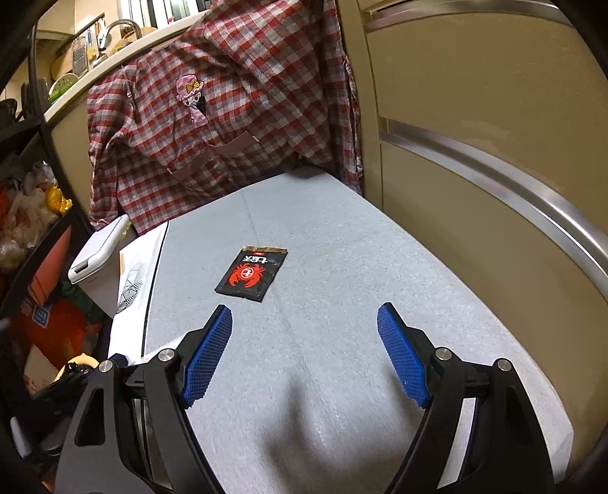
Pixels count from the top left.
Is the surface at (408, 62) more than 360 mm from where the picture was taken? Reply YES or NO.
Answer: NO
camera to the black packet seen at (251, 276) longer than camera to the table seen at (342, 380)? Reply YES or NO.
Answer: YES
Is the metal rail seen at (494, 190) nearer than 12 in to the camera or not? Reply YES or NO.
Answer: YES
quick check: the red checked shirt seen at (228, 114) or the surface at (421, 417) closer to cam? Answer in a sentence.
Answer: Of the red checked shirt seen at (228, 114) and the surface at (421, 417), the shallower in depth is the surface at (421, 417).
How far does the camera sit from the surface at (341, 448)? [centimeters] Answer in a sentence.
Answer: Measured from the camera, the surface at (341, 448) is 13.3 cm away.
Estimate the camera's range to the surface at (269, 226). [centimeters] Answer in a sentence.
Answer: From the viewpoint of this photo, the surface at (269, 226) is 38.4 cm away.
